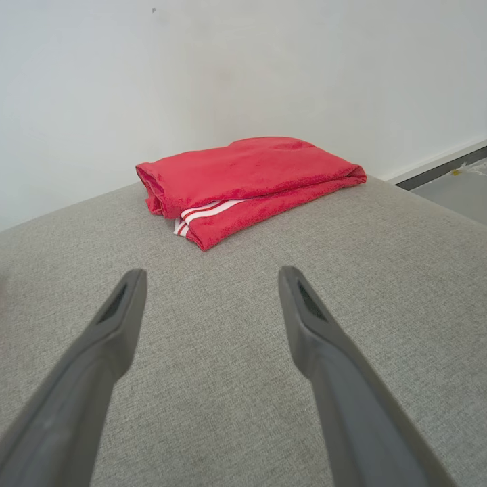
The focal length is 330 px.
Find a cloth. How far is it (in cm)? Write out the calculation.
Position in the image: (219, 188)
Endpoints: (151, 212), (348, 162)
Size in the image = √((348 − 151)² + (212 − 162)²) = 203 px
Actual size ≈ 21.5 cm
Distance from the camera = focal length × actual size / size in the image = 330 × 21.5 / 203 = 35.0 cm
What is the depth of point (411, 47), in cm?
71.4
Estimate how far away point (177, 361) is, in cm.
20.6
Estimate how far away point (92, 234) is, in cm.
34.7
